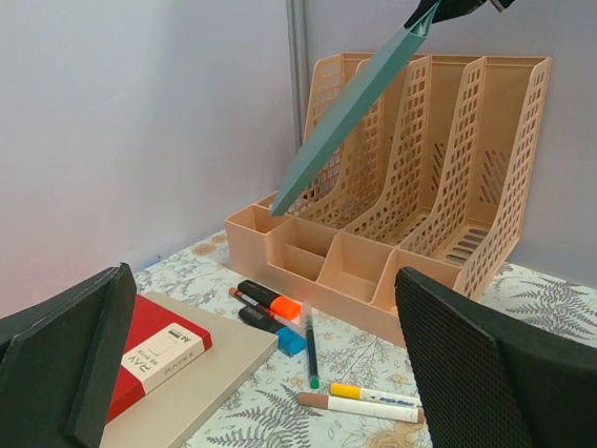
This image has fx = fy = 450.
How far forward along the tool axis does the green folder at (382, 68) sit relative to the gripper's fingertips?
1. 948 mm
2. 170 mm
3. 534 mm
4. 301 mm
4.
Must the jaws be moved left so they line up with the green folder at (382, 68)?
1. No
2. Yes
1.
